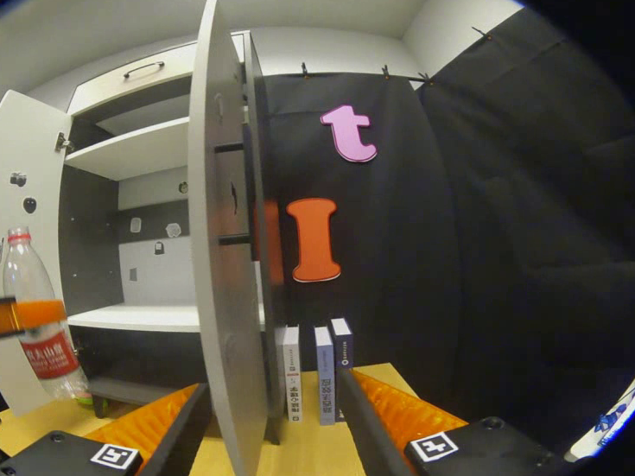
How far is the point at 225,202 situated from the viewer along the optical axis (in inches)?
10.94

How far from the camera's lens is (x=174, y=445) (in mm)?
65

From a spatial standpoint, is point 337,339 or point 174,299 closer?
point 337,339

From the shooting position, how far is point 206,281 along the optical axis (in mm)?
206

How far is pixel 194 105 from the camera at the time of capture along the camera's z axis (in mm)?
218

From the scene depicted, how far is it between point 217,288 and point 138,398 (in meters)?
0.500

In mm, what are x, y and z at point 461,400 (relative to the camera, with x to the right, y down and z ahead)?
(638, 709, 829)

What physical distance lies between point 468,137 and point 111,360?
4.930 ft

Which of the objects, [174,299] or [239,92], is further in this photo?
[174,299]

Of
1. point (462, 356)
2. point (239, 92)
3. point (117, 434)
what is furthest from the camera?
point (462, 356)

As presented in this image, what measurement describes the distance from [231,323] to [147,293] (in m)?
0.648

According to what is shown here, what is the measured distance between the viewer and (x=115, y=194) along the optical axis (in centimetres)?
70.3

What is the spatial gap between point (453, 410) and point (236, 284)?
3.812 feet

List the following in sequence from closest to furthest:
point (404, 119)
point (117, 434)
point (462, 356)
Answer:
point (117, 434)
point (462, 356)
point (404, 119)

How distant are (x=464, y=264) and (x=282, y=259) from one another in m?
0.685

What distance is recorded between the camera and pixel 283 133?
95.2 cm

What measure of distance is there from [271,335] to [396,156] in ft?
2.847

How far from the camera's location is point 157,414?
8.5cm

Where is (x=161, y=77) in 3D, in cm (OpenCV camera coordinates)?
(-33.9, -45.4, 47.2)

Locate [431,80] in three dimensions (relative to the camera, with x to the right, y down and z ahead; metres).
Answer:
(0.581, -0.847, 1.029)

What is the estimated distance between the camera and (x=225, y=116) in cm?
30.7

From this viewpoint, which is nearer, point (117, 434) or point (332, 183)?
point (117, 434)

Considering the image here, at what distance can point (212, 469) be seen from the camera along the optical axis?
1.059 feet
